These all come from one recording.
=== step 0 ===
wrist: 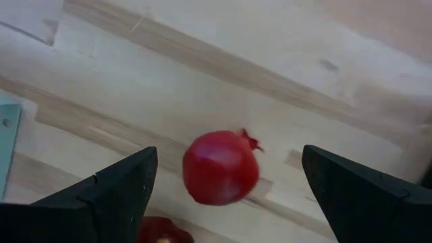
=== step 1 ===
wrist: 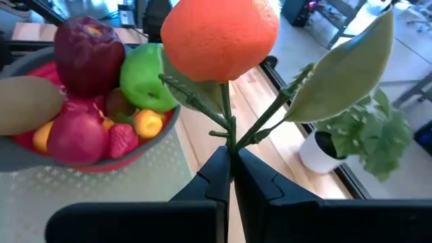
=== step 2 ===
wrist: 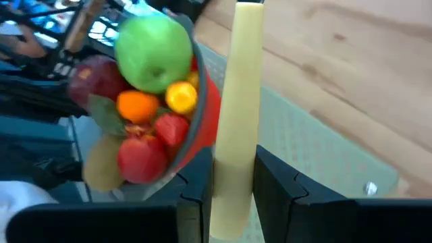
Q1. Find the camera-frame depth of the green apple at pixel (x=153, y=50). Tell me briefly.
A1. The green apple at pixel (x=153, y=50) sits about 19.6 cm away.

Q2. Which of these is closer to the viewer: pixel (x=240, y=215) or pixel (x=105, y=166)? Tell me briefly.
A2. That's pixel (x=240, y=215).

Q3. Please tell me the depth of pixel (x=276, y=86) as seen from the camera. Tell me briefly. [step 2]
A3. About 40.8 cm.

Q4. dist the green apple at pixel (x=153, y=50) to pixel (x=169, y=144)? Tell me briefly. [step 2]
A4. It's about 8.6 cm.

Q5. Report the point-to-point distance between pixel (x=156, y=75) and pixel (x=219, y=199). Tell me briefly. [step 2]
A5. I get 14.9 cm.

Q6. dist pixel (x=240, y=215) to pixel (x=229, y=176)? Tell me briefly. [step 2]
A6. That's roughly 1.8 cm.

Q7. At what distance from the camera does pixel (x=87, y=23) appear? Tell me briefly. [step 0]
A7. Estimated at 14.8 cm.

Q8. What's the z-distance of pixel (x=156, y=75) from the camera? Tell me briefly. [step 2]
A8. Roughly 20.8 cm.

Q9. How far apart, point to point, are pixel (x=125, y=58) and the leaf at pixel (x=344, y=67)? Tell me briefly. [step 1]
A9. I'd say 21.8 cm.

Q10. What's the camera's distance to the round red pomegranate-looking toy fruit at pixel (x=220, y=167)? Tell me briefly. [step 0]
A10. That's 11.9 cm.

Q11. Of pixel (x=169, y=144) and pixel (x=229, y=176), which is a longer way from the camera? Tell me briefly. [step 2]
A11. My answer is pixel (x=169, y=144).

